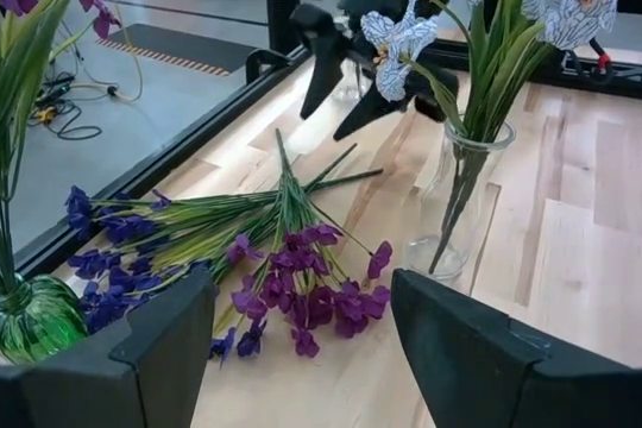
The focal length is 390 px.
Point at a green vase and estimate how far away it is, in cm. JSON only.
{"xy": [35, 322], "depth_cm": 28.2}
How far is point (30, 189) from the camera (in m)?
1.865
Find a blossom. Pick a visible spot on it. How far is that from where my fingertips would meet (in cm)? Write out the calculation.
Where the fingertips would meet: at (305, 285), depth ≈ 11.0 cm
Blossom: at (249, 345), depth ≈ 30.2 cm
Ahead = object depth − fingertip depth = 30.2 − 11.0 = 19.2 cm
Right of the fingertips ≈ -2.6 cm
Down from the fingertips ≈ 8.1 cm
Straight-line distance = √(ahead² + right² + down²) = √(19.2² + (-2.6)² + 8.1²) = 21.0 cm
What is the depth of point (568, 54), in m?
0.587
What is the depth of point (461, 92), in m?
0.588
